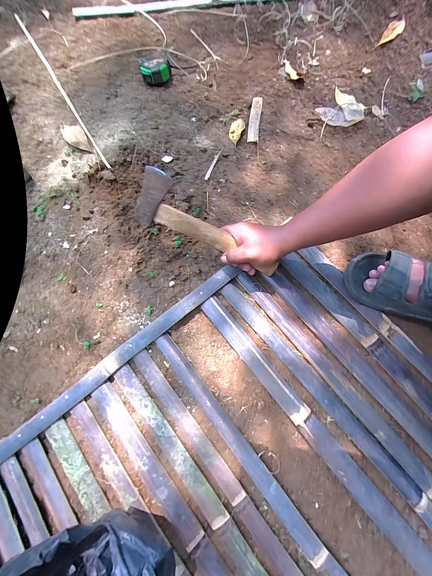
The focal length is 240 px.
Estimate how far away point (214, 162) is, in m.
0.56
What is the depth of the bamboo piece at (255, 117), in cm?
59.7
